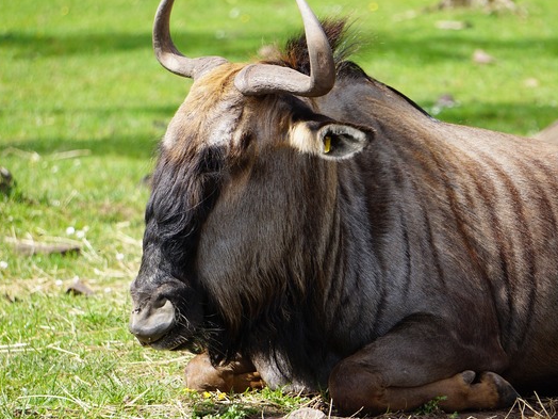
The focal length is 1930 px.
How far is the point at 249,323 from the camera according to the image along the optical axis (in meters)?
9.63

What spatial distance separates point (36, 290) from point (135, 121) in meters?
13.6

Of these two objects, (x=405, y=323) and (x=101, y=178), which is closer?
(x=405, y=323)

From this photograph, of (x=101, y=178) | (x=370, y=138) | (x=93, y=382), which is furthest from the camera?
(x=101, y=178)

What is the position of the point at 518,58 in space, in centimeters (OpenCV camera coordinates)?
(446, -282, 3595)

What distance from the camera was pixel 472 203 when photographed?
34.5 feet

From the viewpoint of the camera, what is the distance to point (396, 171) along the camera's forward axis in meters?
10.3

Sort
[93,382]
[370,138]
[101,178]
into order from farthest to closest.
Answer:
[101,178] > [93,382] > [370,138]

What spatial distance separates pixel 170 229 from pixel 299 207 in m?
0.78

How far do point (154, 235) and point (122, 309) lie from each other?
161 inches

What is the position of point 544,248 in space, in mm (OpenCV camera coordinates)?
(1449, 215, 10509)

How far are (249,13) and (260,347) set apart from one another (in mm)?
33483

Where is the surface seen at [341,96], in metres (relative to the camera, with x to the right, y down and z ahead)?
(0.34, -0.62, 10.57)

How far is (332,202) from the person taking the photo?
9.73 meters

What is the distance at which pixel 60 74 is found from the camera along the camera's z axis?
34.0 m

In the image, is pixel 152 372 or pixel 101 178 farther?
pixel 101 178

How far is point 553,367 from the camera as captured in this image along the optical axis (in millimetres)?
10470

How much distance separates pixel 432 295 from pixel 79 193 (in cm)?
999

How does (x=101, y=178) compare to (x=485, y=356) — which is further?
(x=101, y=178)

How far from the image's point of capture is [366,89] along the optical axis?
10940 millimetres

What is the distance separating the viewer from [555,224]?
10648 mm

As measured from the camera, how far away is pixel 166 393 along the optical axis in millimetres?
10039

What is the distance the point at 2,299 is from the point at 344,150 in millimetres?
5234
